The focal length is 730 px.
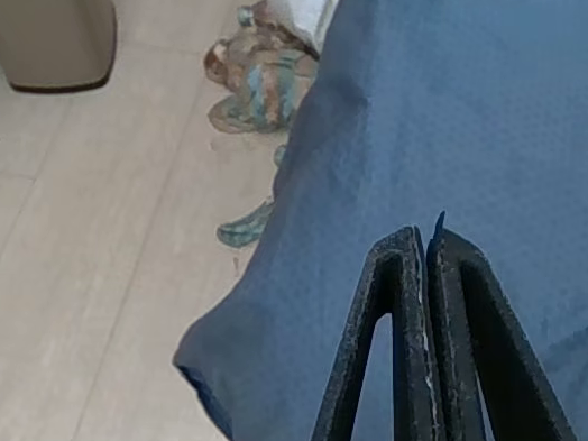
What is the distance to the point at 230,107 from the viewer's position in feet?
3.864

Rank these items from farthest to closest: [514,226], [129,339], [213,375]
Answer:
1. [129,339]
2. [213,375]
3. [514,226]

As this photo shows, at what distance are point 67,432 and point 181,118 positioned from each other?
0.509 metres

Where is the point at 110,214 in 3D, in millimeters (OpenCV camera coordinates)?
(-259, -6, 1077)

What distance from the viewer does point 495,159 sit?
434 millimetres

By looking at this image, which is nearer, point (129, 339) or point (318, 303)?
point (318, 303)

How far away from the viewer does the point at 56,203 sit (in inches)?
42.82

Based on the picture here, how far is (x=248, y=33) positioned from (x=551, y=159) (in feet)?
2.798

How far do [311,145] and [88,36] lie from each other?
2.443 ft

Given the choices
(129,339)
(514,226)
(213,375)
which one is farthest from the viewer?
(129,339)

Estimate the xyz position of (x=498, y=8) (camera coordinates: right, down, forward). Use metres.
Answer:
(0.140, -0.143, 0.497)

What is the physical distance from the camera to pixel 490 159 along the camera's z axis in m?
0.435

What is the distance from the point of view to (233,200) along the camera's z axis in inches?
43.12

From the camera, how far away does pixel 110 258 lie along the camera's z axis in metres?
1.038

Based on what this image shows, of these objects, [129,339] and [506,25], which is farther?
[129,339]

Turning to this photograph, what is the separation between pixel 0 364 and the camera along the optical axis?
0.956 metres

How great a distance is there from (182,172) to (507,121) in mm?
735

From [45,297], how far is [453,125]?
0.723 metres

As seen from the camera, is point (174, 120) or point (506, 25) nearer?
point (506, 25)

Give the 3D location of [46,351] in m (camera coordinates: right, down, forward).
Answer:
(-0.317, 0.171, 0.964)

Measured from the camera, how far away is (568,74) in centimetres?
47.0

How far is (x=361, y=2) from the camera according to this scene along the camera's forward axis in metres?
0.519

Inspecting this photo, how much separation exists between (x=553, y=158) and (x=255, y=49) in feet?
2.692
